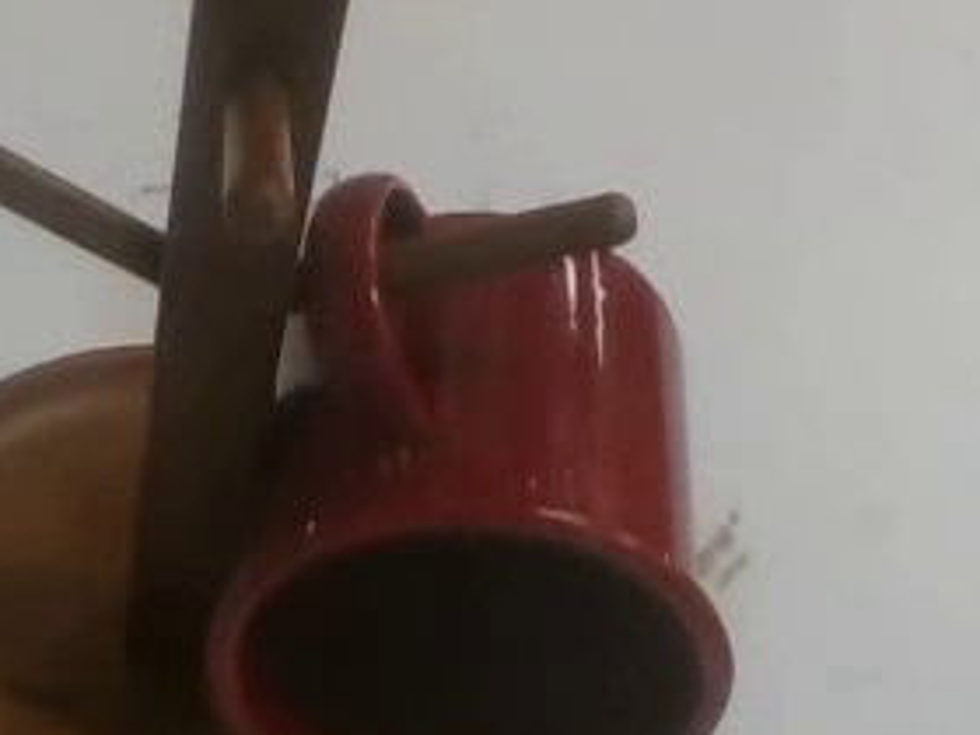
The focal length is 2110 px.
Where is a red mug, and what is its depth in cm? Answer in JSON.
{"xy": [467, 635], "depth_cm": 46.4}
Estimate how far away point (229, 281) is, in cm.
36.5
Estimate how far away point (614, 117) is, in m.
0.617
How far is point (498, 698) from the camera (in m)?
0.452
